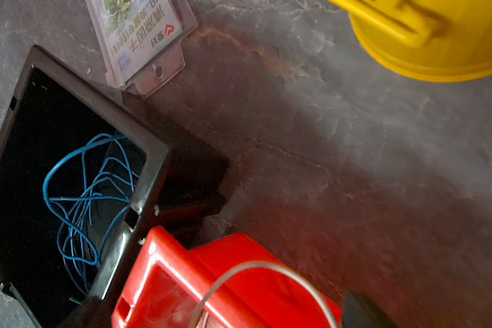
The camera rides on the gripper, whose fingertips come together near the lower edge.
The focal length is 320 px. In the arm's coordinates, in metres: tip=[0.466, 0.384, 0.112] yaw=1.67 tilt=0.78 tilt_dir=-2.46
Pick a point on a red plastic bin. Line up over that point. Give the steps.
Red plastic bin: pixel (172, 276)
Where the gripper would land: (302, 258)
Error right in the image ≈ -0.032 m
Error up in the image ≈ 0.003 m
Image right, in the arm's axes = (cos(yaw), sin(yaw)) = (cos(1.67), sin(1.67)) = (-0.099, 0.995)
Image up, in the arm's axes = (-sin(yaw), cos(yaw)) = (-0.995, -0.099)
Move = error right × image right + error up × image up = -0.032 × (-0.099, 0.995) + 0.003 × (-0.995, -0.099) = (0.000, -0.032) m
New position = tip + move = (0.466, 0.384) + (0.000, -0.032) = (0.466, 0.352) m
Length of the move = √(0.000² + (-0.032)²) = 0.032 m
Already lined up (within 0.02 m)? 0.032 ≥ 0.02, so no
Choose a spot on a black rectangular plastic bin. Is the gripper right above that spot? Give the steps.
Black rectangular plastic bin: pixel (59, 110)
Where the gripper would land: (302, 258)
Error right in the image ≈ -0.140 m
Error up in the image ≈ 0.082 m
Image right, in the arm's axes = (cos(yaw), sin(yaw)) = (cos(1.67), sin(1.67)) = (-0.099, 0.995)
Image up, in the arm's axes = (-sin(yaw), cos(yaw)) = (-0.995, -0.099)
Move = error right × image right + error up × image up = -0.140 × (-0.099, 0.995) + 0.082 × (-0.995, -0.099) = (-0.068, -0.147) m
New position = tip + move = (0.466, 0.384) + (-0.068, -0.147) = (0.398, 0.237) m
Length of the move = √((-0.068)² + (-0.147)²) = 0.162 m
Lined up (within 0.02 m)? 0.162 ≥ 0.02, so no
